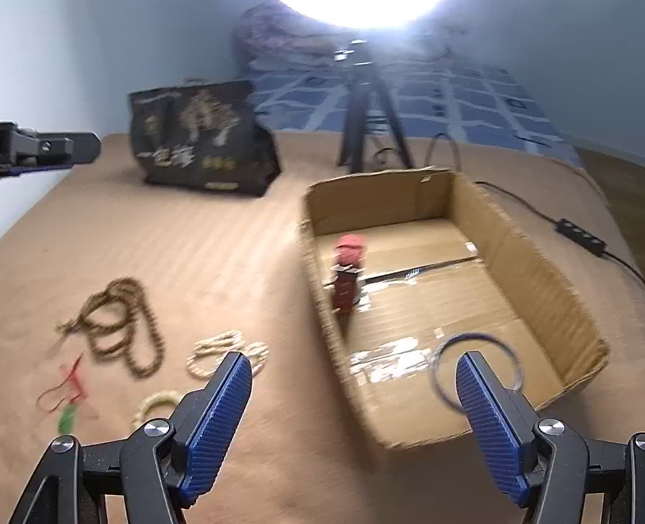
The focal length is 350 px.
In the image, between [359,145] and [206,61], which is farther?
[206,61]

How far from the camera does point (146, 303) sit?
0.314 meters

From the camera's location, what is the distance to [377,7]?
0.953 ft

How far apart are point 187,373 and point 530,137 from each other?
0.730 m

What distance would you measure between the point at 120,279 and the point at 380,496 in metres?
0.323

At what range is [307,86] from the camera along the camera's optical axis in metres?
0.896

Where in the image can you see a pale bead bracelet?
(158, 407)

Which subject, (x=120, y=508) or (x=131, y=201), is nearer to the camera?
(x=120, y=508)

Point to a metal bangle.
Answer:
(519, 371)

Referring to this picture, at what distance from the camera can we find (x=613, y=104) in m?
1.142

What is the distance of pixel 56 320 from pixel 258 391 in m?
0.257

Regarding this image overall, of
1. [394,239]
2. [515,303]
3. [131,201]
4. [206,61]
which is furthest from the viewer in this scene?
[206,61]

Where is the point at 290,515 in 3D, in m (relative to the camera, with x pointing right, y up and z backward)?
(-0.024, -0.157, -0.179)

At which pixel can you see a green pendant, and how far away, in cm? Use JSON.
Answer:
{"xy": [67, 420], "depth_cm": 22.4}

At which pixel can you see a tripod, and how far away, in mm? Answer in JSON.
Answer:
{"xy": [360, 123], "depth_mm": 375}

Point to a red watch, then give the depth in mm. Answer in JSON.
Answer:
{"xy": [347, 273], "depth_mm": 255}

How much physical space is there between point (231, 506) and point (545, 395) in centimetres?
23.3

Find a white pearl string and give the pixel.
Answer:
(222, 351)

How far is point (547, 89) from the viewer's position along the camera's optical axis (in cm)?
125.0

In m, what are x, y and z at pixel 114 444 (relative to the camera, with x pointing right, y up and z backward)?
(-0.055, -0.047, -0.072)

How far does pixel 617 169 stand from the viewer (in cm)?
121.1

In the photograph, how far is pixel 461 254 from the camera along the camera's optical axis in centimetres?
33.2

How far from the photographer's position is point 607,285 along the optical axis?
0.953ft
